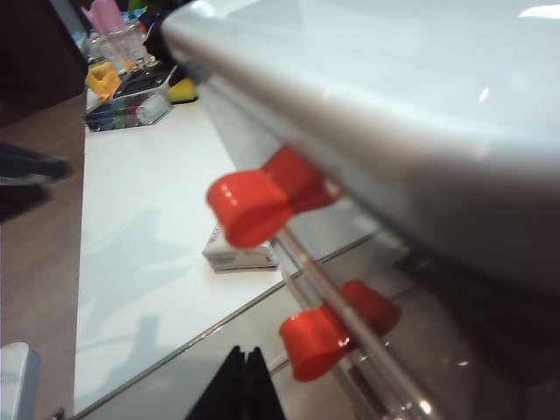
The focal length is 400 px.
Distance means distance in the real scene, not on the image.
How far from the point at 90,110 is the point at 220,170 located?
553 mm

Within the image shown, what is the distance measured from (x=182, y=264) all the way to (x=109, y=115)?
614 mm

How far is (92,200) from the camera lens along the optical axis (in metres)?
0.639

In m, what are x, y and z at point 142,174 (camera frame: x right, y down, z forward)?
(-0.236, -0.057, 0.660)

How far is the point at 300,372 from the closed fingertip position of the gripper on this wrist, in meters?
0.013

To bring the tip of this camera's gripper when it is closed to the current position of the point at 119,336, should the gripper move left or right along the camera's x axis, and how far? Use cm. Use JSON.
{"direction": "left", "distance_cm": 14.8}

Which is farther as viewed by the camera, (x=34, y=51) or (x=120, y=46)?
(x=34, y=51)

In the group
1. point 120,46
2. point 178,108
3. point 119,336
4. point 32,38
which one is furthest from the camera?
point 32,38

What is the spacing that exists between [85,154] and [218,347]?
65.8 cm

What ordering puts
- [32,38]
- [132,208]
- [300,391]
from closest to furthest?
[300,391] < [132,208] < [32,38]

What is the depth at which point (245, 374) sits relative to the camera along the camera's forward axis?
0.300ft

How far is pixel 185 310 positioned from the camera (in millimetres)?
379

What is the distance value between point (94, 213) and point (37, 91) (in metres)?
3.735

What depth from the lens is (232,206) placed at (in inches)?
2.91

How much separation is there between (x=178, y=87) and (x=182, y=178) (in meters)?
0.407

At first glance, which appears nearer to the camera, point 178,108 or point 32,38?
point 178,108

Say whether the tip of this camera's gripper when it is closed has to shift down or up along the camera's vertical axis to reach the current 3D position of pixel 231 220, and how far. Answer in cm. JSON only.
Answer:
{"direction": "up", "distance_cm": 3.5}

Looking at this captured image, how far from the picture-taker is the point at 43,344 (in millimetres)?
1572

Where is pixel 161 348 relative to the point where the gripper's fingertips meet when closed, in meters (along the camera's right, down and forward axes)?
(-0.099, 0.086, 0.255)

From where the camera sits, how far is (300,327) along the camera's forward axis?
9.7cm

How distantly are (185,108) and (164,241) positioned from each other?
468mm

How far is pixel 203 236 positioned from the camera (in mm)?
466

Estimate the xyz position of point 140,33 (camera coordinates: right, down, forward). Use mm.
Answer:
(-469, -568, 1298)

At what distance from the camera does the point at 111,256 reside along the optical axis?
1.615 ft

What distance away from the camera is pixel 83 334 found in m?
0.396

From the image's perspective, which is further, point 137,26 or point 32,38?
point 32,38

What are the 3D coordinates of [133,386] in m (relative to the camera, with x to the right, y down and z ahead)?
(-0.123, 0.144, 0.325)
